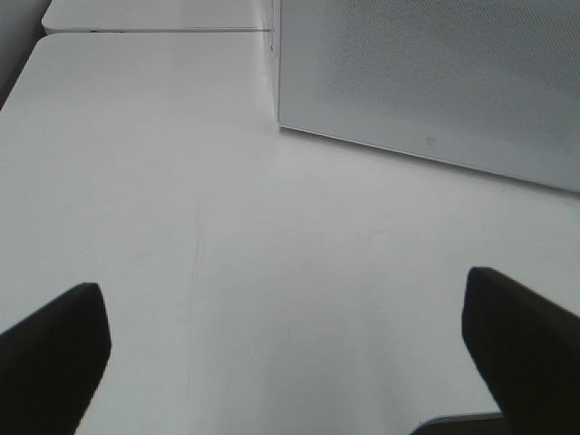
What's the distance to the surface at (352,317) from the camera position? A rough figure will do.
15 in.
Estimate how far from the lens the surface at (187,58) is. A rough figure will do.
It's about 25 in away.
From this vantage point, how far off is the surface at (158,104)? A rough figure will do.
Approximately 22 in.
What's the straight distance from the surface at (219,69) over to the surface at (443,127)? A rough figure will do.
It's about 12 in.
From where the camera stands, is the surface at (443,127) or the surface at (219,69) closer?
The surface at (443,127) is nearer.
Can you measure the surface at (362,178) to the surface at (72,235)? A rough figure will do.
It comes to 12 in.
What's the z-distance of the surface at (72,235) from the camera? A rough figure will do.
The depth is 17 in.
what depth is the surface at (362,178) at
A rough figure will do.
Maybe 19 in.
